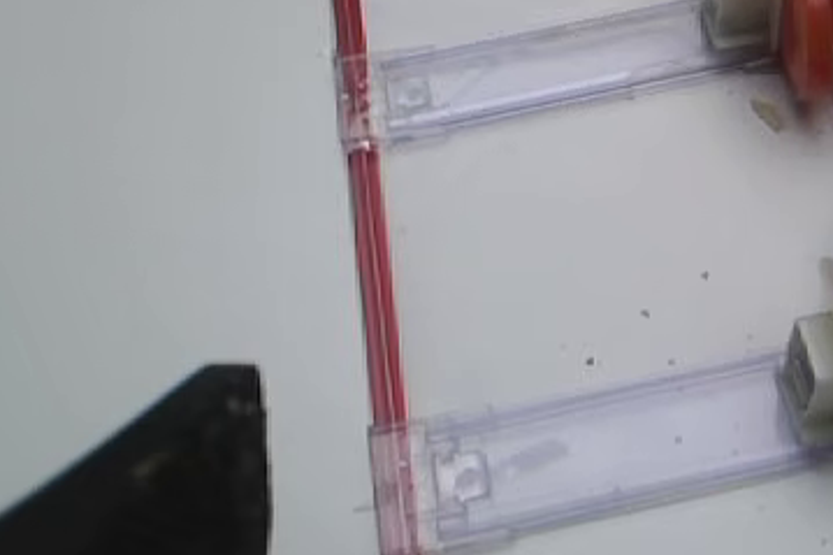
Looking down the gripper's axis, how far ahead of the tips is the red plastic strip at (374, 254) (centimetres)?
23.4cm
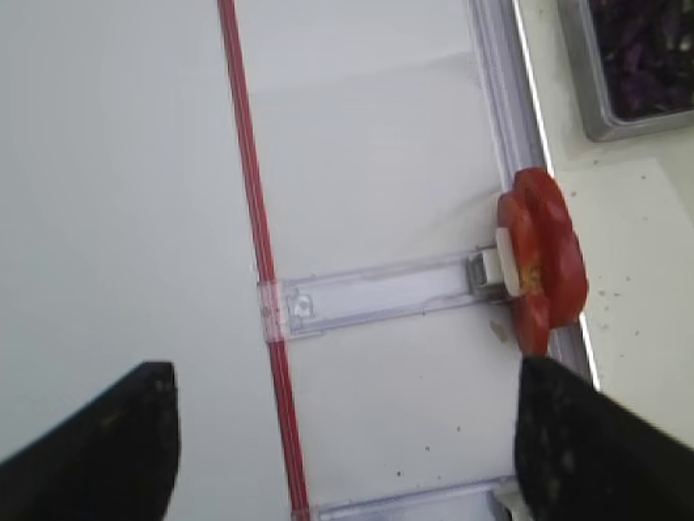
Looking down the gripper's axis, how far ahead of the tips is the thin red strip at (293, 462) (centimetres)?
22.0cm
